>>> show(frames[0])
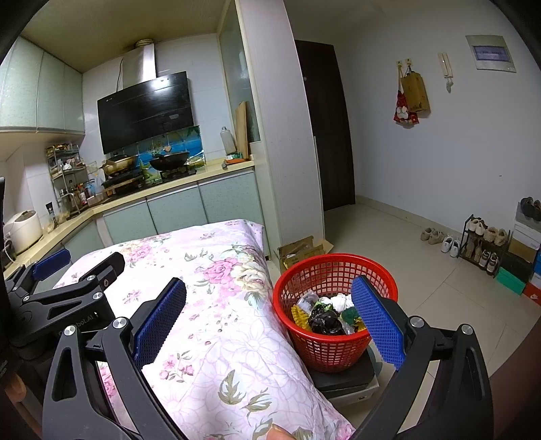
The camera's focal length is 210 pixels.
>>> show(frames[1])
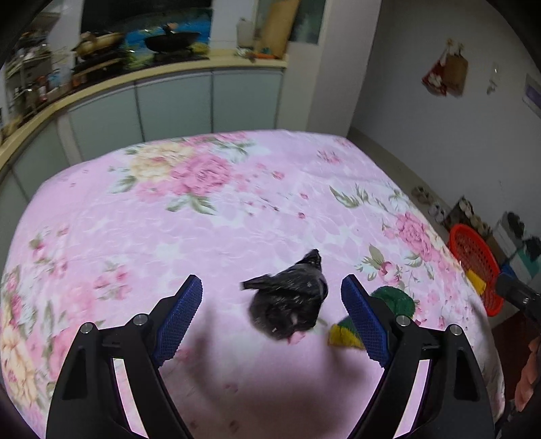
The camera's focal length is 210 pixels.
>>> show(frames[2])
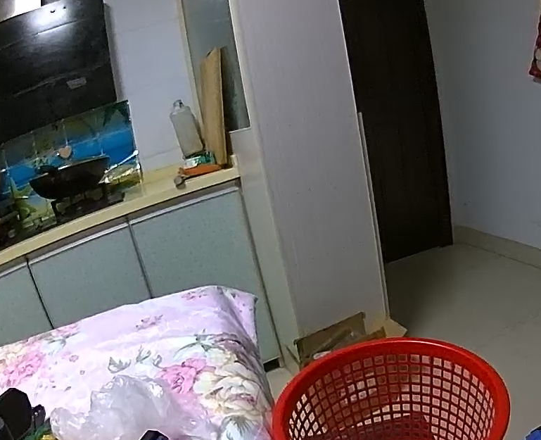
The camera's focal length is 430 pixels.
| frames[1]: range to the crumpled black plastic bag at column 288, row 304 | 12.5 cm |
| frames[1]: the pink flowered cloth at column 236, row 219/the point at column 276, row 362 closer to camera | the point at column 276, row 362 |
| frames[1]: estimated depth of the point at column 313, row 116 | 89.3 cm |
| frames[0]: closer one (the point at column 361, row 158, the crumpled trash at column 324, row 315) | the crumpled trash at column 324, row 315 |
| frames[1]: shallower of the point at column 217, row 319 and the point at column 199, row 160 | the point at column 217, row 319 |
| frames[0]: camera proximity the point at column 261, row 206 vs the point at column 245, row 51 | the point at column 245, row 51 |
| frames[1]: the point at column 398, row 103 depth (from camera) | 153.9 cm |
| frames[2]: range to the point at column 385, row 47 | 220.3 cm |
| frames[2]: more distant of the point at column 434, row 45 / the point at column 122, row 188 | the point at column 434, row 45 |
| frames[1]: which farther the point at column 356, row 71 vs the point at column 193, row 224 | the point at column 356, row 71 |
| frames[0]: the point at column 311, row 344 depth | 27.1 cm |
